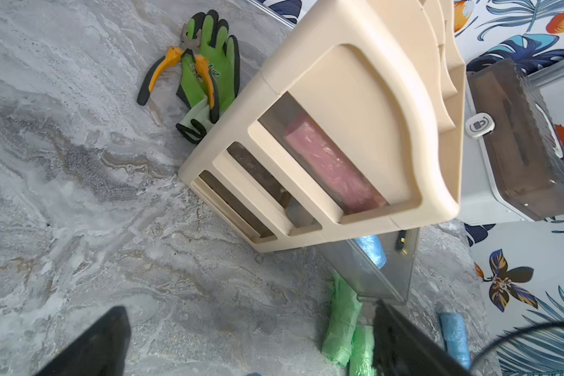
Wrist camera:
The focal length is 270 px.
Relative to the gripper's fingertips, the green work glove at (218,48) is positioned 0.058 m to the left, 0.055 m up and 0.415 m forward.
